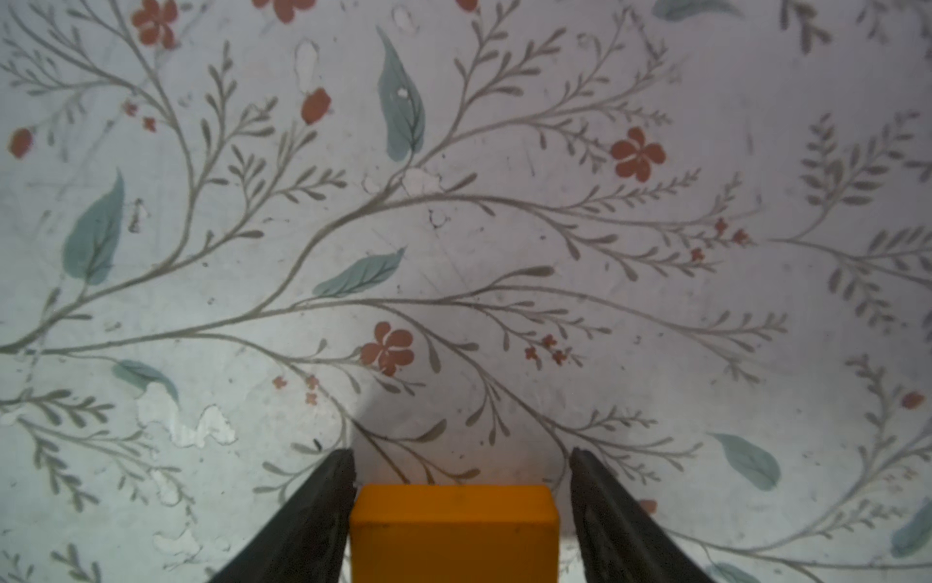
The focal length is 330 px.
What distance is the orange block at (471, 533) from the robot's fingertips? approximately 1.4cm
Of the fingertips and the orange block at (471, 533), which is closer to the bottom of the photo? the orange block at (471, 533)
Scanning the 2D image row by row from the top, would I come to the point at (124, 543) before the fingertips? no
